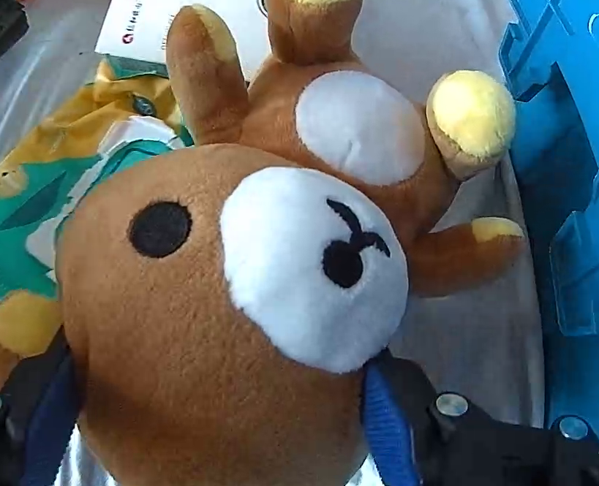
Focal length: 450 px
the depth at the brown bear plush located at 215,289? 0.091 m
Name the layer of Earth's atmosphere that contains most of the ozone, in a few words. The stratosphere
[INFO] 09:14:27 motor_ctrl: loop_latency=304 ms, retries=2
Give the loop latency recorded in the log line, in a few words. 304 ms
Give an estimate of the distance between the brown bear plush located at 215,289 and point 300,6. 0.091 m
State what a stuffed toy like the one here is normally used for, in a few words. Cuddling and play
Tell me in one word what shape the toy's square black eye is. Round
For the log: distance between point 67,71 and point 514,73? 0.266 m
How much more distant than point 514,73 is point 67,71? 0.037 m
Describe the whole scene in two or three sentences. A plush toy with a round head lies upside down on a pale surface, with a black and blue gripper at the lower edge of the view. Green and yellow fabric-like material and a white printed item lie behind it on the left. A bright blue plastic object stands along the right side.
